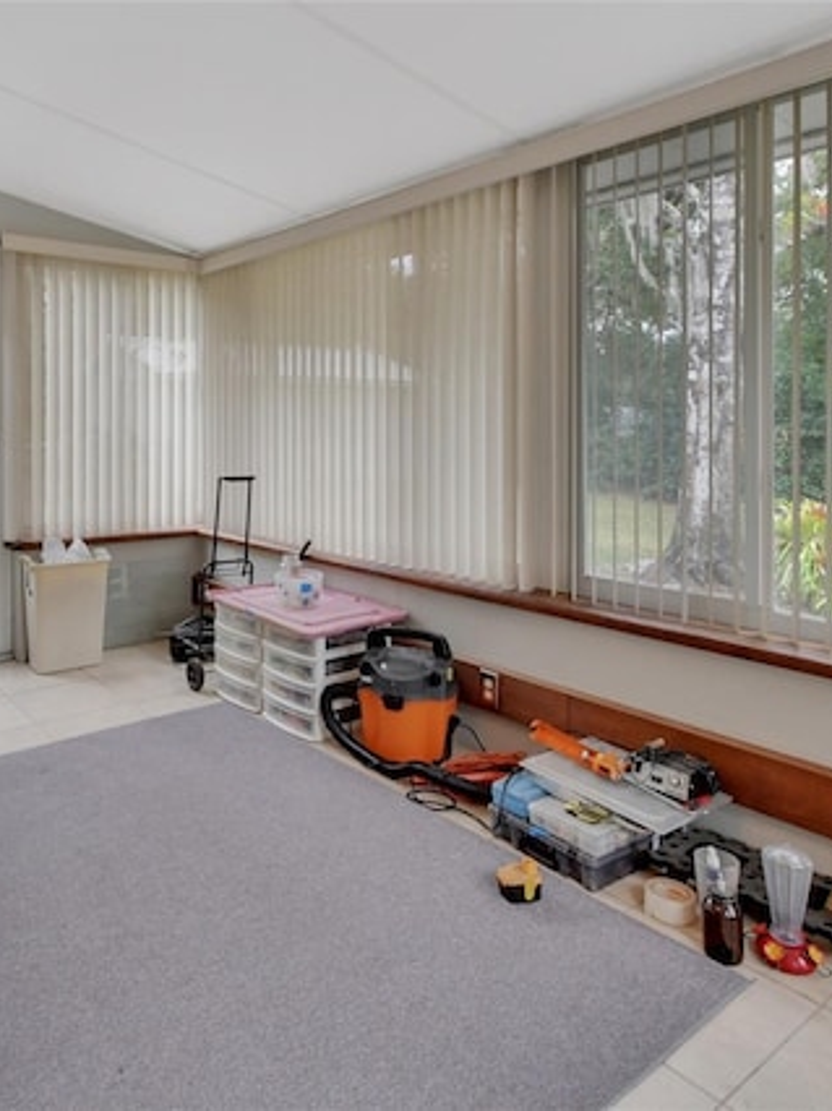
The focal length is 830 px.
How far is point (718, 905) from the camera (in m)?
2.087
